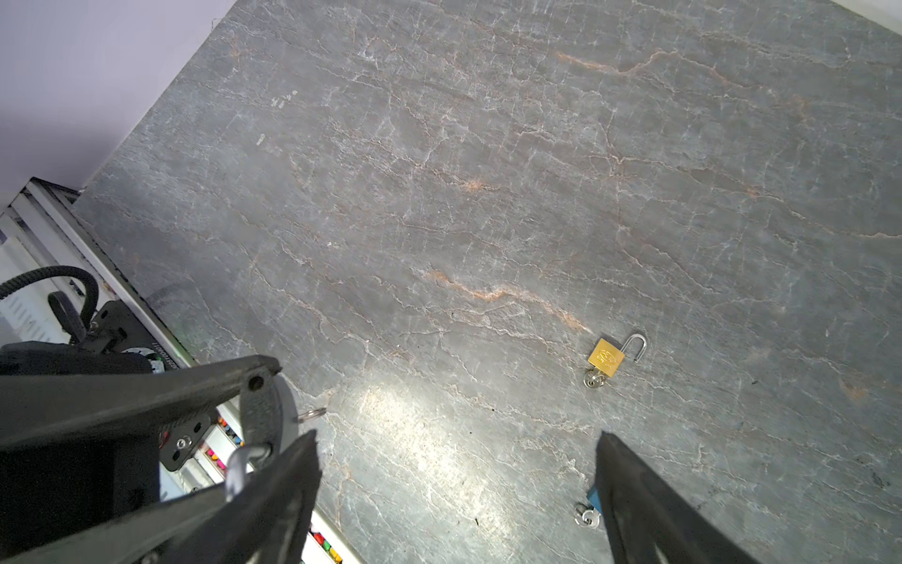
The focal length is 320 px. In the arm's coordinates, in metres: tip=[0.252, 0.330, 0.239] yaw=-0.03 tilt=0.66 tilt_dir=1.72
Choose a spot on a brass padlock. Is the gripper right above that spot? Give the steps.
Brass padlock: at (606, 357)
Spot straight below the gripper: (483, 368)
Offset right in the image ≈ 0.114 m
Offset up in the image ≈ 0.011 m
Image right, in the arm's axes = (cos(yaw), sin(yaw)) = (cos(-0.03), sin(-0.03)) = (1.000, -0.030)
Image up, in the arm's axes = (-sin(yaw), cos(yaw)) = (0.030, 1.000)
Move = offset right * image right + offset up * image up = 0.114 * (1.000, -0.030) + 0.011 * (0.030, 1.000) = (0.114, 0.008) m
New position = tip + move = (0.252, 0.330) + (0.114, 0.008) = (0.366, 0.338) m
Distance to move = sqrt(0.114^2 + 0.008^2) = 0.114 m
Lined up (within 0.02 m)? 0.114 >= 0.02, so no
